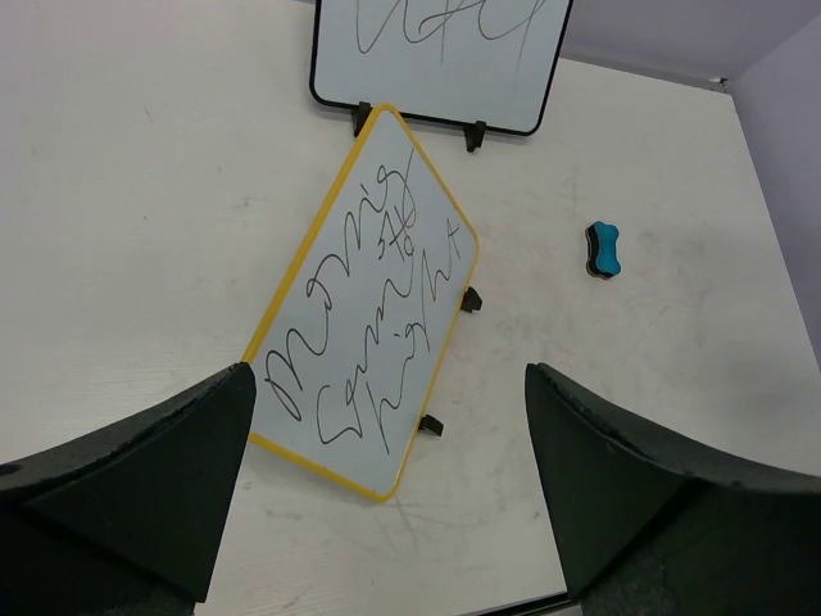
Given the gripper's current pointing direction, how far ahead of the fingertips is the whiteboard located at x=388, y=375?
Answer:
I'd say 159 mm.
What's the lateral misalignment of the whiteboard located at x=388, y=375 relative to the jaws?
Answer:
15 mm to the left to line up with the whiteboard located at x=388, y=375.
